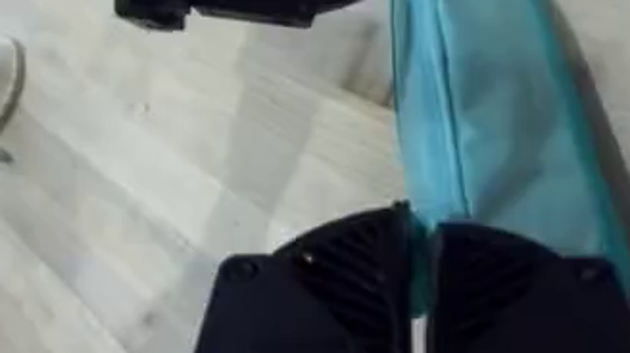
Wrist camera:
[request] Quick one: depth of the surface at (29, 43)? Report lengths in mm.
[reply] The surface at (29, 43) sits about 704 mm away.
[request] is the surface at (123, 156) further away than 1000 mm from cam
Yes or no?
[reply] no
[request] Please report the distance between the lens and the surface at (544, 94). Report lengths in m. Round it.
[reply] It's about 0.30 m away.
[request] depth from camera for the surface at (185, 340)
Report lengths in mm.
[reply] The depth is 476 mm.
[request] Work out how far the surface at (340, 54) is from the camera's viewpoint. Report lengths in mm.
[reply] I'd estimate 438 mm.
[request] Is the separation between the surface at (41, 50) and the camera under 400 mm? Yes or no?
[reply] no
